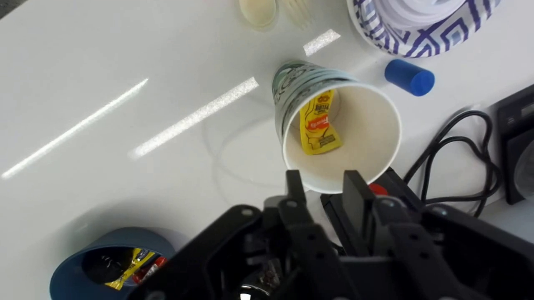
Input: Does the blue cylinder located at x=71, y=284 need to move down or up in the image so that it reaches the blue cap located at x=406, y=75?
Output: up
Input: Using the yellow packet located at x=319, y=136 as the origin, is the blue cylinder up or down along the image's vertical axis?
Output: down
Input: To be horizontally centred in the wrist-camera photo, does the blue cap located at x=406, y=75 need to move right or left?
Output: left
Input: To bring the patterned bowl located at x=423, y=42 to the yellow packet, is the motion to the right or to the left in the image?
Output: left
Input: Is the blue cap located at x=406, y=75 too wide to fit between the fingers when they open to 40 millimetres? Write 1 for yes and 0 for no.
Output: 0
Input: which way does the blue cylinder need to move to get to the blue cap located at x=406, y=75? left or right?
Output: right
Input: Starting at the patterned bowl located at x=423, y=42 in the picture, would you move down or up to reach the blue cylinder?
Output: down
